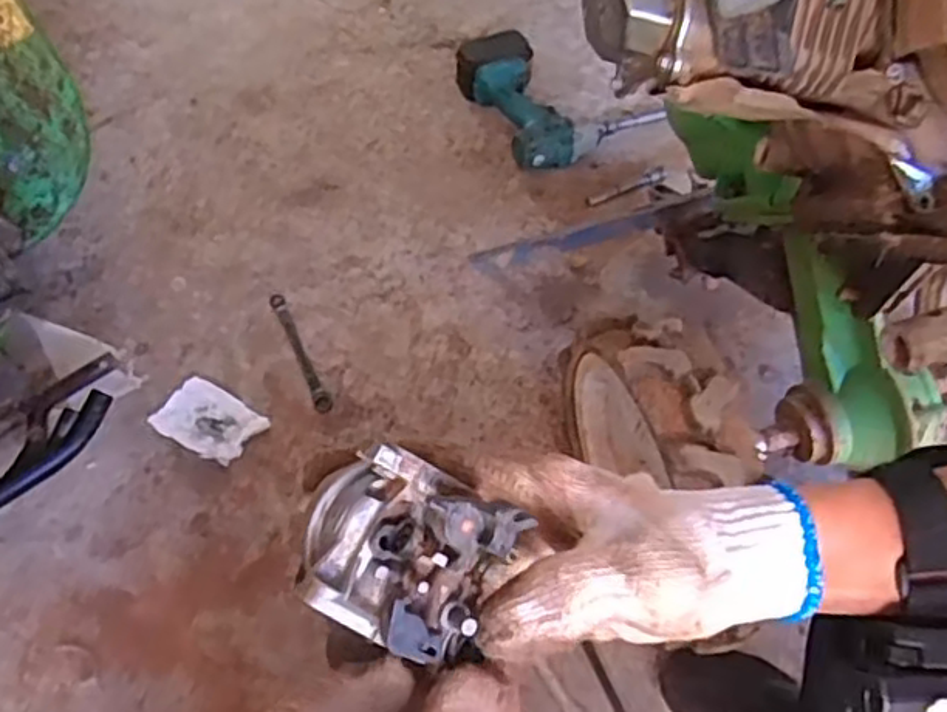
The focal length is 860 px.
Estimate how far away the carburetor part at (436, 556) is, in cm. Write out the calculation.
Opposite edges: (321, 484), (508, 578)
Real size ≈ 6.7 cm
Size in the image = √((508 − 321)² + (578 − 484)²) = 209 px
Distance from the camera = focal length × real size / size in the image = 860 × 6.7 / 209 = 27.6 cm
